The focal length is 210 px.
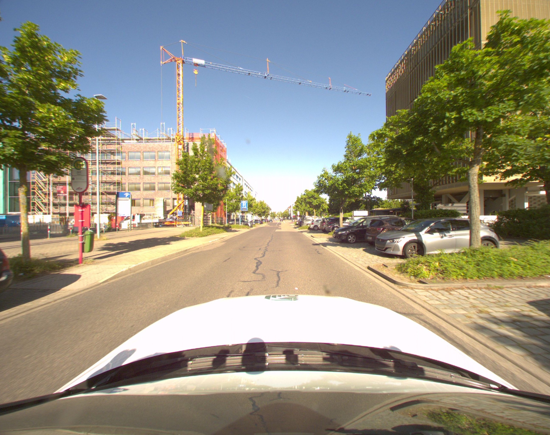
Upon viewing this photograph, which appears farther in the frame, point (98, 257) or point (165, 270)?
point (98, 257)

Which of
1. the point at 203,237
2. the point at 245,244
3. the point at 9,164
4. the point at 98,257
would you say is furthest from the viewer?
the point at 203,237

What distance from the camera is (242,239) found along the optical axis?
15.2m

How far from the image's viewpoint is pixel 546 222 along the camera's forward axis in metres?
9.69

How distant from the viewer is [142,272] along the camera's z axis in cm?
598

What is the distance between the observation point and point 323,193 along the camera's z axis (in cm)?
1829

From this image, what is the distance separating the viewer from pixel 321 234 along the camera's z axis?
18.9m

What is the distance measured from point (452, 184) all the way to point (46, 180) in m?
67.9

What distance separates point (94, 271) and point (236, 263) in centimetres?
397

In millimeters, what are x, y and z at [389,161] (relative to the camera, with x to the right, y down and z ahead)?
(3486, -1701, 6505)

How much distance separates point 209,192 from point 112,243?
317 inches

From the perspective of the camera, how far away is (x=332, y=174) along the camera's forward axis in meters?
18.4

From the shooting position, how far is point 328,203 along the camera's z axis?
250 ft

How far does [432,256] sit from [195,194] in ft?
57.4

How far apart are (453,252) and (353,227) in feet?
22.4

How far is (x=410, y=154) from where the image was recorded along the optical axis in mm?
6303

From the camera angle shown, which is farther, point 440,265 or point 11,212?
point 11,212

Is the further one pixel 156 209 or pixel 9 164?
pixel 156 209

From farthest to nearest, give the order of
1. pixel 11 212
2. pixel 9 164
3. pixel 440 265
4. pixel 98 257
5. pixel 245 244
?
pixel 11 212, pixel 245 244, pixel 98 257, pixel 9 164, pixel 440 265

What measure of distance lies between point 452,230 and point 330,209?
67.5m

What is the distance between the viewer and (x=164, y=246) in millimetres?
11085

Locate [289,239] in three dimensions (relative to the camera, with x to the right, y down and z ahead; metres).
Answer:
(0.82, 1.67, 15.11)

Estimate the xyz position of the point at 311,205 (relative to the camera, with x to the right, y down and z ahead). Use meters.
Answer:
(5.02, -1.69, 31.43)
